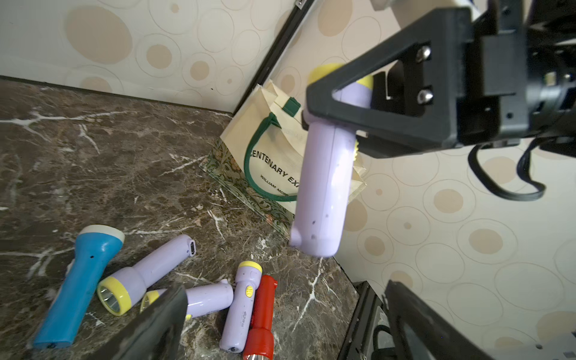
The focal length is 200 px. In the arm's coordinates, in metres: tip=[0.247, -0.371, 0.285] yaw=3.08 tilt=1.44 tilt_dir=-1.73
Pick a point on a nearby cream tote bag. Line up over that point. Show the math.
Nearby cream tote bag: at (237, 143)
Going straight down, the gripper lands: below the picture
Gap right in the picture ≈ -0.020 m
Gap up in the picture ≈ 0.355 m
Picture right, in the arm's axes = (cos(yaw), sin(yaw)) = (cos(3.08), sin(3.08)) = (-0.998, 0.062)
Picture up, in the arm's axes = (-sin(yaw), cos(yaw)) = (-0.062, -0.998)
Move = gap right × picture right + gap up × picture up = -0.020 × (-0.998, 0.062) + 0.355 × (-0.062, -0.998) = (-0.002, -0.356) m
New position = tip + move = (0.247, -0.371) + (-0.002, -0.356) = (0.245, -0.727) m
Length of the move = √((-0.002)² + (-0.356)²) = 0.356 m
Lined up before moving (within 0.02 m)? 0.356 ≥ 0.02, so no
